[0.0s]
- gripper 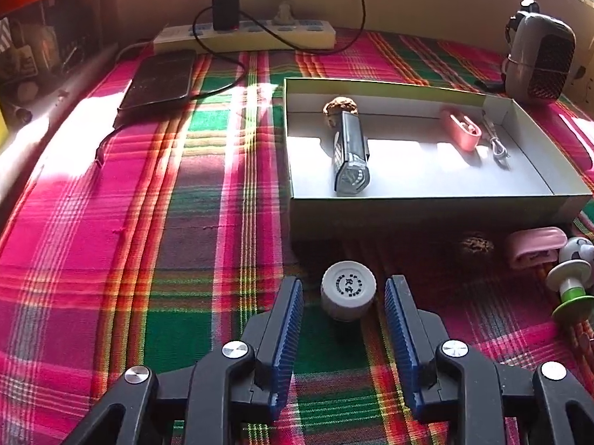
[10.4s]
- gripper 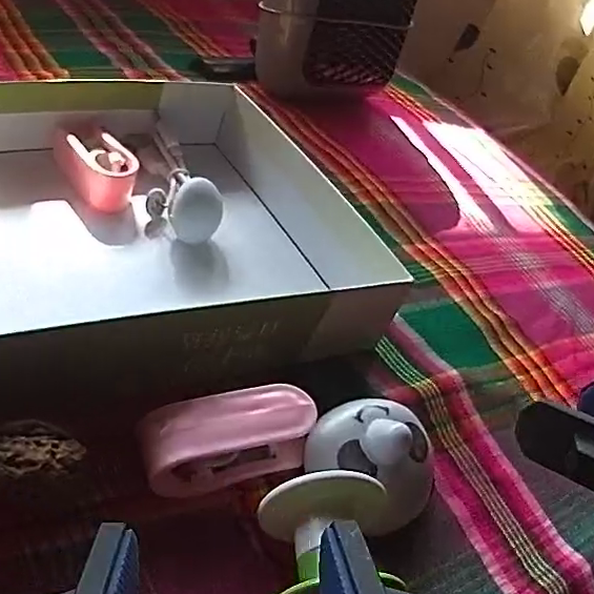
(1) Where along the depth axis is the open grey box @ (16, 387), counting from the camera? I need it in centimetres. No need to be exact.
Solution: 17
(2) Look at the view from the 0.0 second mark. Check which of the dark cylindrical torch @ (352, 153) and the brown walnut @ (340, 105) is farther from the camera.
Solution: brown walnut
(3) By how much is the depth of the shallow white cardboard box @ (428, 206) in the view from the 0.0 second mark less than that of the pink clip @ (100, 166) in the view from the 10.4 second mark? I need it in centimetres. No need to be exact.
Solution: 7
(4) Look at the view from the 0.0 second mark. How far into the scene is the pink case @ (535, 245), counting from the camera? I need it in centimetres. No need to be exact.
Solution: 19
